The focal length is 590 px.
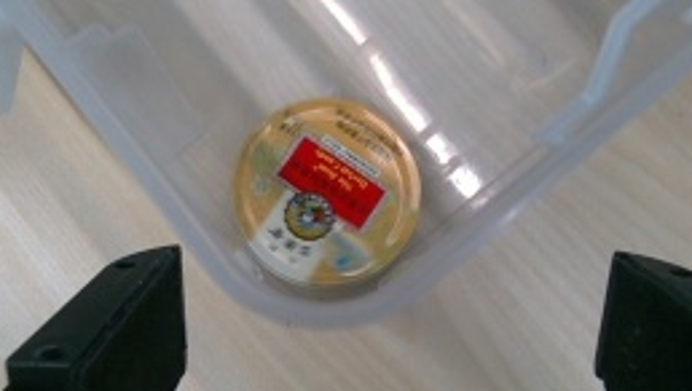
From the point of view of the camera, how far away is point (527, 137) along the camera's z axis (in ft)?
0.827

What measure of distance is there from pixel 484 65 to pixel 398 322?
0.381 ft

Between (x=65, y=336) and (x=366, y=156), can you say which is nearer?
(x=65, y=336)

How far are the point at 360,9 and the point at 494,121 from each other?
75mm

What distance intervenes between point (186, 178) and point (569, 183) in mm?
161

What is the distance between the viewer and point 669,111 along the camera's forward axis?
0.848 ft

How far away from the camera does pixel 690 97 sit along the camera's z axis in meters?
0.260

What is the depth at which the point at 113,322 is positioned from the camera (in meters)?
0.072

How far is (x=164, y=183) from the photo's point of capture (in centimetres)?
24.0

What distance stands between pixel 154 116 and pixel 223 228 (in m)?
0.056

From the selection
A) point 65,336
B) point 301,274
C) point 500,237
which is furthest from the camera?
point 500,237

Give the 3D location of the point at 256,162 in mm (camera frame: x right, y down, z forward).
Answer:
(-34, -12, 220)

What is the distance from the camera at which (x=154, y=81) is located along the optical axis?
9.73 inches

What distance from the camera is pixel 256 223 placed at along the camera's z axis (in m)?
0.216

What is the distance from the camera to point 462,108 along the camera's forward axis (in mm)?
253

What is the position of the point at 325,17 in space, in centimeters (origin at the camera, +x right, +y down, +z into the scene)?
(-0.9, -7.6, 25.6)

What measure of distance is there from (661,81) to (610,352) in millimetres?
205

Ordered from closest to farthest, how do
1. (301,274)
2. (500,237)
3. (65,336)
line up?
(65,336), (301,274), (500,237)

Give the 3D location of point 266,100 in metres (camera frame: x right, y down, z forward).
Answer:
(-0.033, -0.040, 0.249)

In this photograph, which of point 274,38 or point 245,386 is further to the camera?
point 274,38

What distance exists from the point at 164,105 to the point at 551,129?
0.164 m

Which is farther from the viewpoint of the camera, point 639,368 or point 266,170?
point 266,170

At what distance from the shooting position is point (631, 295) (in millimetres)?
89
